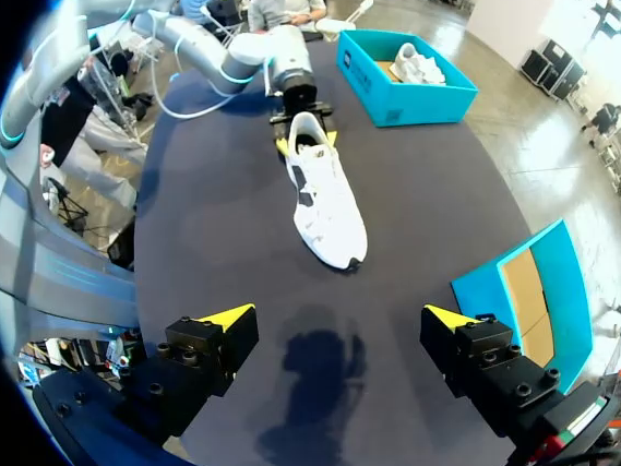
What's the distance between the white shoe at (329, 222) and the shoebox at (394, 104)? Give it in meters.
0.34m
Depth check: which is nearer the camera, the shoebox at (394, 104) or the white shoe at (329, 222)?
The white shoe
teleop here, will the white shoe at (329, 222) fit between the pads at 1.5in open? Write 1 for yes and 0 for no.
0
